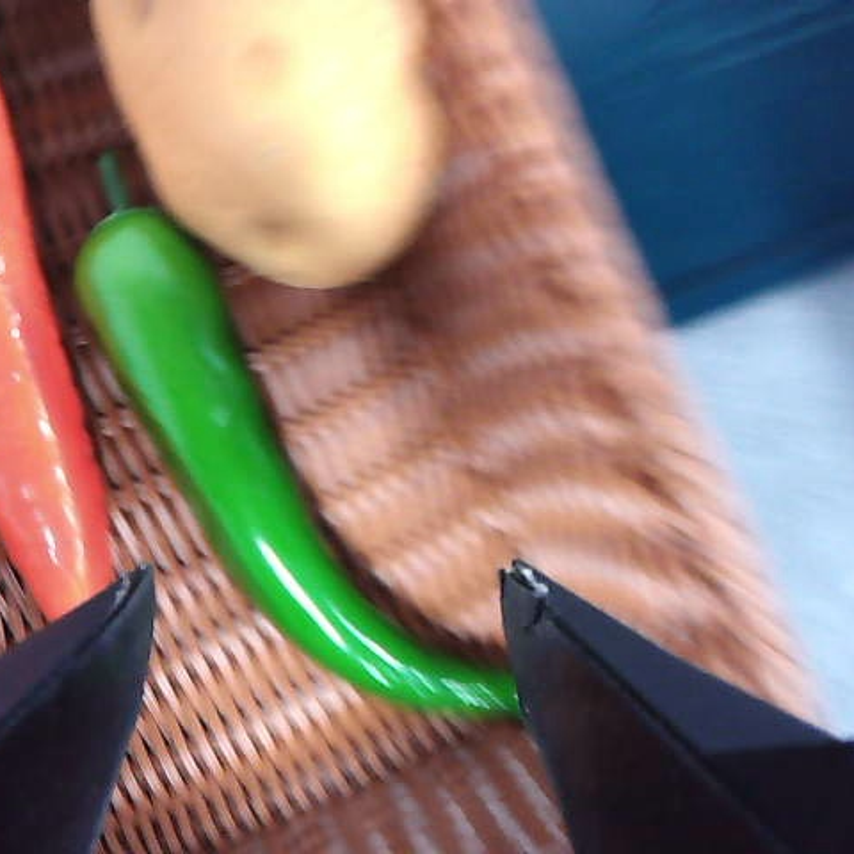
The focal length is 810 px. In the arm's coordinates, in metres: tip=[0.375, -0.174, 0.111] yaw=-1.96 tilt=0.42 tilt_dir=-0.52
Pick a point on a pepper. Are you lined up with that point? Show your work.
Pepper: pixel (150, 298)
Where the gripper would land: (317, 555)
Gap right in the picture ~ -0.039 m
Gap up in the picture ~ 0.061 m
Picture right, in the arm's axes = (cos(yaw), sin(yaw)) = (cos(-1.96), sin(-1.96)) = (-0.379, -0.925)
Picture up, in the arm's axes = (-sin(yaw), cos(yaw)) = (0.925, -0.379)
Move = gap right * picture right + gap up * picture up = -0.039 * (-0.379, -0.925) + 0.061 * (0.925, -0.379) = (0.071, 0.013) m
New position = tip + move = (0.375, -0.174) + (0.071, 0.013) = (0.446, -0.161) m
Distance to move = sqrt(0.071**2 + 0.013**2) = 0.072 m
Lined up (within 0.02 m)? 0.072 >= 0.02, so no
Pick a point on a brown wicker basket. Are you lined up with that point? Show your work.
Brown wicker basket: pixel (479, 408)
Where the gripper would land: (317, 555)
Gap right in the picture ~ 0.044 m
Gap up in the picture ~ 0.036 m
Picture right, in the arm's axes = (cos(yaw), sin(yaw)) = (cos(-1.96), sin(-1.96)) = (-0.379, -0.925)
Picture up, in the arm's axes = (-sin(yaw), cos(yaw)) = (0.925, -0.379)
Move = gap right * picture right + gap up * picture up = 0.044 * (-0.379, -0.925) + 0.036 * (0.925, -0.379) = (0.017, -0.054) m
New position = tip + move = (0.375, -0.174) + (0.017, -0.054) = (0.392, -0.228) m
Distance to move = sqrt(0.017**2 + (-0.054)**2) = 0.057 m
Lined up (within 0.02 m)? 0.057 >= 0.02, so no
